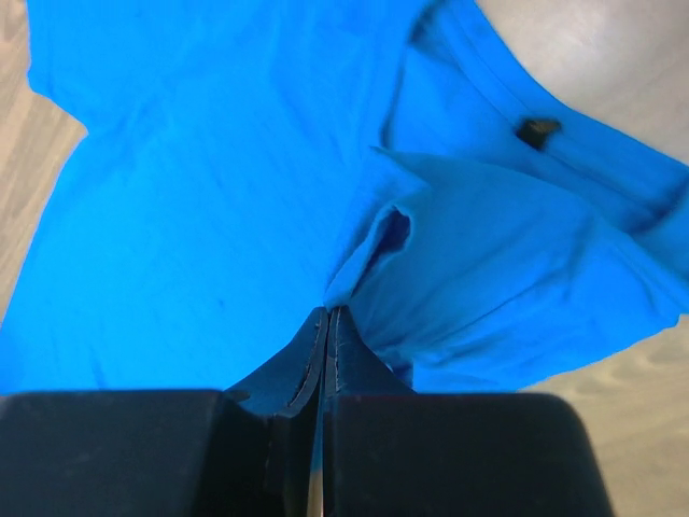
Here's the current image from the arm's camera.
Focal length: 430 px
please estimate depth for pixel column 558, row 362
23.1 cm
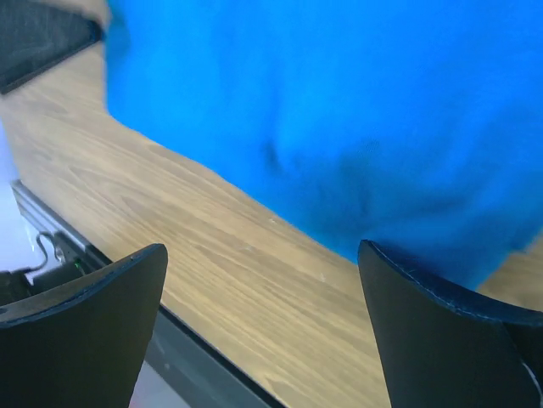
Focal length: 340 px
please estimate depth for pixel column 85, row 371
8.6 cm
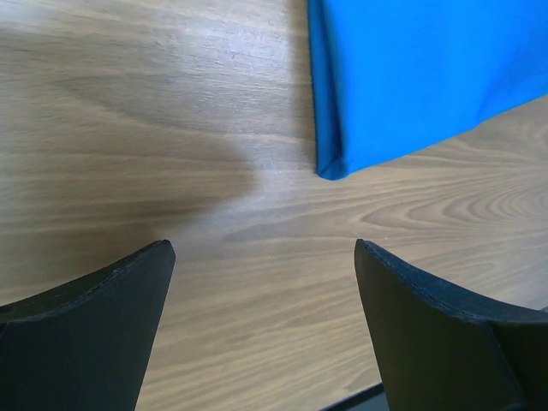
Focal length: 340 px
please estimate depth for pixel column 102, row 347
9.2 cm
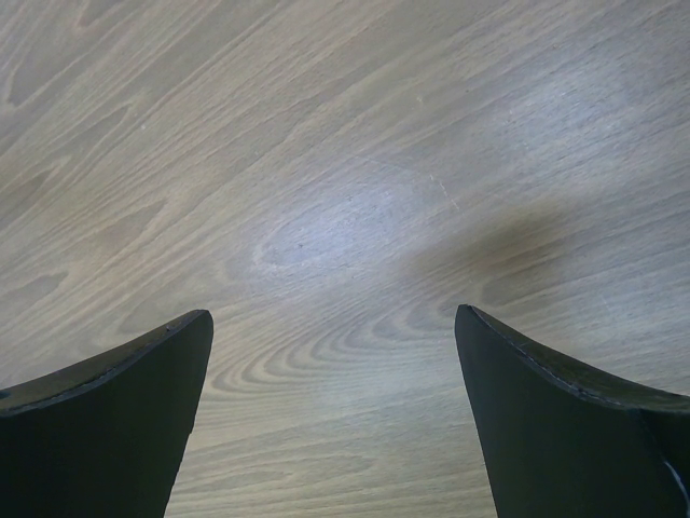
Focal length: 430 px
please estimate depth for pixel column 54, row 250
36.3 cm
